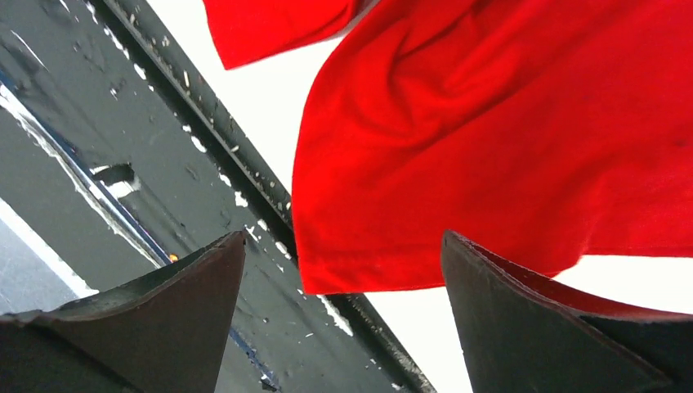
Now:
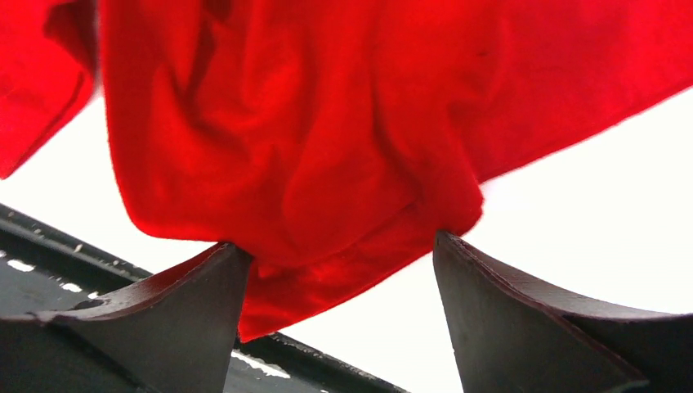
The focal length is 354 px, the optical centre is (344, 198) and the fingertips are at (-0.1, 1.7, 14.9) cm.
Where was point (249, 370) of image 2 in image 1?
[324, 314]
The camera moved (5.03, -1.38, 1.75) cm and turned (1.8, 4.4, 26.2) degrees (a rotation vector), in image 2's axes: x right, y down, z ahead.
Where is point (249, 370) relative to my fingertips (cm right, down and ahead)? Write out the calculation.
In image 1: (324, 314)
Lens distortion: small
Corrected for the turn = (324, 314) rotated by (-1.8, -4.4, -26.2) degrees = (354, 329)
Disparity in x = 354 - 249 = 105 px
Pixels from centre = 354 - 344 = 10 px
Depth = (focal length * move right - pixels from centre * move ahead) / disparity = (354 * 5.03 - 10 * 1.75) / 105 = (1780.62 - 17.5) / 105 = 1763.12 / 105 = 16.8 cm
Right of the camera = (x - centre x) * depth / focal length = (249 - 344) * 16.8 / 354 = -4.5 cm
Down from the camera = (y - centre y) * depth / focal length = (370 - 198) * 16.8 / 354 = 8.2 cm
Offset = (right, down, depth) - fingertips = (-4.5, 8.2, 16.8) - (-0.1, 1.7, 14.9) = (-4.4, 6.5, 1.9) cm
If I closed now, would that point be between the fingertips? no
